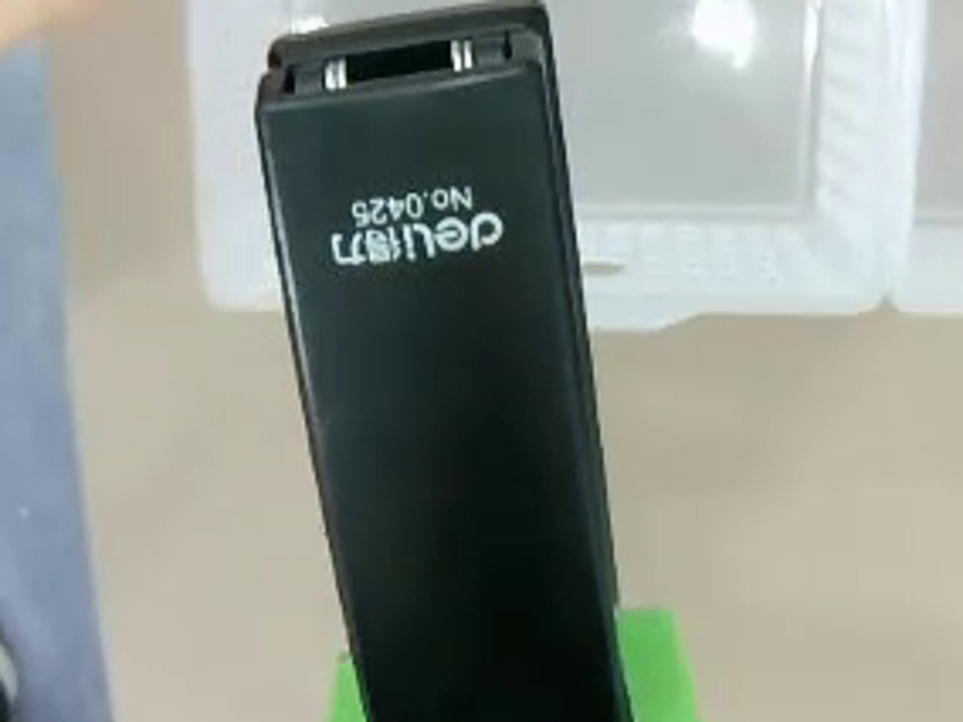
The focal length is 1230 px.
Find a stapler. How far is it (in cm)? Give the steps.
Pixel: (452, 510)
Opposite edges: (327, 533), (606, 498)
Size in pixels = √((606 - 327)² + (533 - 498)²) = 281 px
True size ≈ 2.7 cm
Depth = focal length × true size / size in pixels = 1230 × 2.7 / 281 = 11.8 cm
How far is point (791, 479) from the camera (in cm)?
46.6
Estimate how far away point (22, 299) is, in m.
1.41
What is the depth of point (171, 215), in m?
0.45
